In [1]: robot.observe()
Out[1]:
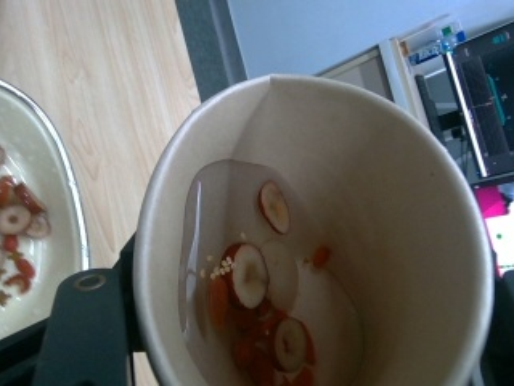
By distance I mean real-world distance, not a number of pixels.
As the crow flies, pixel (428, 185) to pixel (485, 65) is 5.9 feet.
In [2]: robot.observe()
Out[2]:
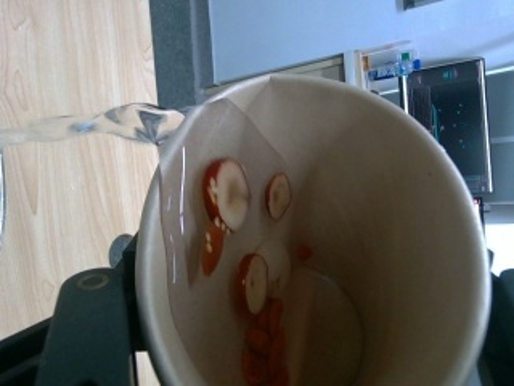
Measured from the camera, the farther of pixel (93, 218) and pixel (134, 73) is pixel (134, 73).
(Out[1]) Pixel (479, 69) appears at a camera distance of 4.9 feet.
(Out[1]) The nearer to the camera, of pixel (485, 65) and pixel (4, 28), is pixel (4, 28).
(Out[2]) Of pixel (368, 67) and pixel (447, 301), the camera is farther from pixel (368, 67).
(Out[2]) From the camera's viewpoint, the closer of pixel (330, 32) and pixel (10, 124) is pixel (10, 124).
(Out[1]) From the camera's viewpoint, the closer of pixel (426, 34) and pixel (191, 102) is pixel (191, 102).
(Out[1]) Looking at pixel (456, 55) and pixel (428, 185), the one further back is pixel (456, 55).
